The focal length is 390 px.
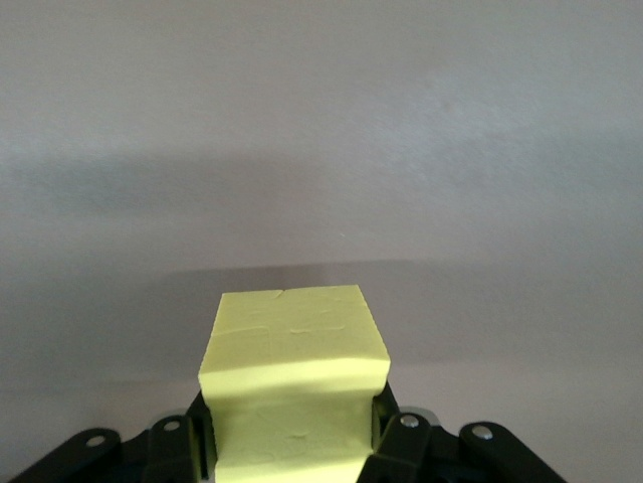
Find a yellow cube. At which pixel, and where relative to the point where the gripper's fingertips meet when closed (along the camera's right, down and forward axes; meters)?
(294, 388), offset (0.002, -0.014, -0.042)

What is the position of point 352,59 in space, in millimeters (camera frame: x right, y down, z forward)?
(16, -102, 216)

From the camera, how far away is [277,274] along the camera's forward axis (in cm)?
23.8

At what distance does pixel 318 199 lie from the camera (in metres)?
0.231

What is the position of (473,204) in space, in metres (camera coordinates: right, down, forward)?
(0.091, -0.023, 0.236)

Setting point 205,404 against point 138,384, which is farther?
point 138,384

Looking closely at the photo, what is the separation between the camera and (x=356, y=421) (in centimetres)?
12.8

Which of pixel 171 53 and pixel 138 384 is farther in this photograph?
pixel 138 384

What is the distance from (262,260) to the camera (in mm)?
236

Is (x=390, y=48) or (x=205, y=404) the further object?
(x=390, y=48)

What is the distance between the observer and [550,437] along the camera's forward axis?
27.1cm

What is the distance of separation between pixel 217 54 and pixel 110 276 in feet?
0.472

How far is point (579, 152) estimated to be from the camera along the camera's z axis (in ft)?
0.763

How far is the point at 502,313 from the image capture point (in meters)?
0.251

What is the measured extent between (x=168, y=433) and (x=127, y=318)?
0.152 meters

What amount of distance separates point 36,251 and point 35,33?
120 millimetres

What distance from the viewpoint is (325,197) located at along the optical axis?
0.231 m

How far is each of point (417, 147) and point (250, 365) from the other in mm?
162
